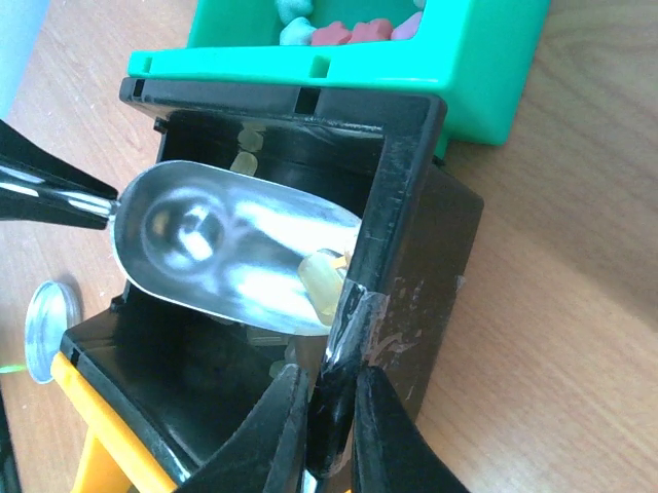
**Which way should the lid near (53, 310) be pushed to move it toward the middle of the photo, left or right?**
Right.

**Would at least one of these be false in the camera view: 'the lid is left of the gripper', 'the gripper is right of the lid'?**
No.

